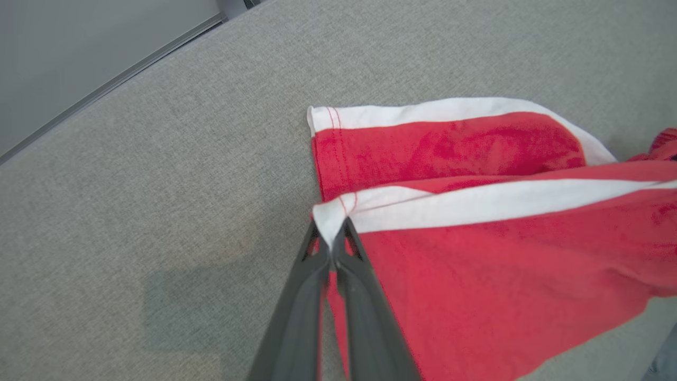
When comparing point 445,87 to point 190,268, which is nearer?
point 190,268

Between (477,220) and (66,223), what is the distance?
0.26m

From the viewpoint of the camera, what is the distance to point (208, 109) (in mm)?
180

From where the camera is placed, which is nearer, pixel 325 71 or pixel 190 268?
pixel 190 268

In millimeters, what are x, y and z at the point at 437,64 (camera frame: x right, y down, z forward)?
(79, -94, 203)

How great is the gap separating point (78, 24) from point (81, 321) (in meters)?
0.35

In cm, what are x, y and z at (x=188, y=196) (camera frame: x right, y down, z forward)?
(-9.6, 0.7, 16.8)

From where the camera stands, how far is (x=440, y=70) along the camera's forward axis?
0.20 metres

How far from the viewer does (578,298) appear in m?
0.16

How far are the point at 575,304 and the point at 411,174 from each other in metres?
0.13

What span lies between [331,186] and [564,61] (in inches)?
8.17

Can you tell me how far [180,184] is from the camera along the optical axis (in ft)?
0.55

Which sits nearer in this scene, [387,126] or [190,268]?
[190,268]

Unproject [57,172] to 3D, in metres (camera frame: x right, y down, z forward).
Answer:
(-0.183, -0.008, 0.162)

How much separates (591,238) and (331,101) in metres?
0.20

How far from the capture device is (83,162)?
0.17m

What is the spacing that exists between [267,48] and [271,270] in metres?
0.15

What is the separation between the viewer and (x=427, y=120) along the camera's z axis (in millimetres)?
186

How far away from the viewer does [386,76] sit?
0.20 meters

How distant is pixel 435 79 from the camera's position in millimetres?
202

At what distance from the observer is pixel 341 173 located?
0.17 m
